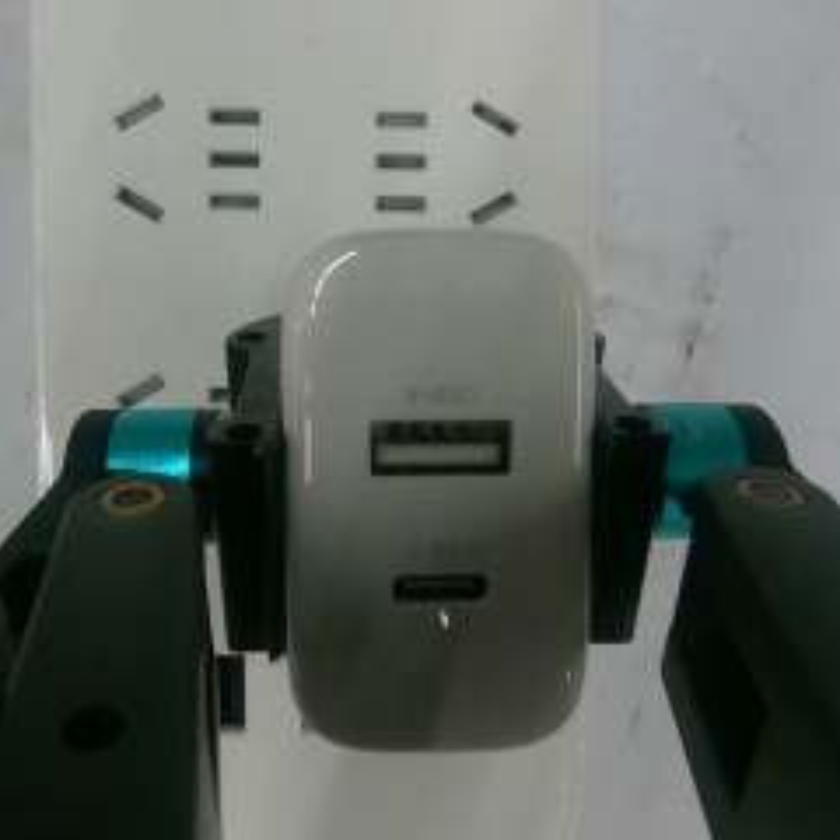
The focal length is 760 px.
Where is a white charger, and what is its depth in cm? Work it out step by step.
Position in the image: (435, 362)
Edges: (439, 232), (439, 747)
Size in the image = 747 − 232 = 515 px
True size ≈ 6.1 cm
Distance = focal length × true size / size in the image = 760 × 6.1 / 515 = 9.0 cm
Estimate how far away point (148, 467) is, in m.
0.090
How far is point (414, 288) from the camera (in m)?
0.087
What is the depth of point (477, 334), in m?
0.088
